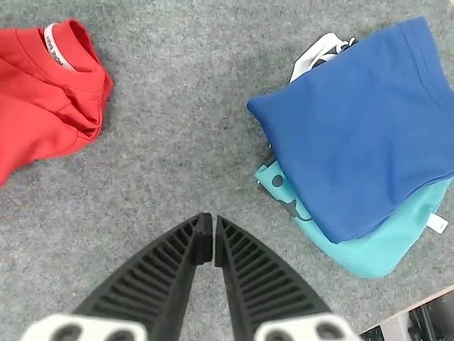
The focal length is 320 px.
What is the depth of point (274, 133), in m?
0.263
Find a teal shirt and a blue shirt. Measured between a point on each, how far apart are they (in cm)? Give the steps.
Teal shirt: pixel (369, 249), depth ≈ 26.4 cm
Blue shirt: pixel (362, 127), depth ≈ 26.8 cm
Difference across the image ≈ 10.1 cm
Depth difference = 26.8 - 26.4 = 0.4 cm
Straight-line distance = √(difference across the image² + depth difference²) = √(10.1² + 0.4²) = 10.1 cm
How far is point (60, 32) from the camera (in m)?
0.246
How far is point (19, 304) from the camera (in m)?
0.254
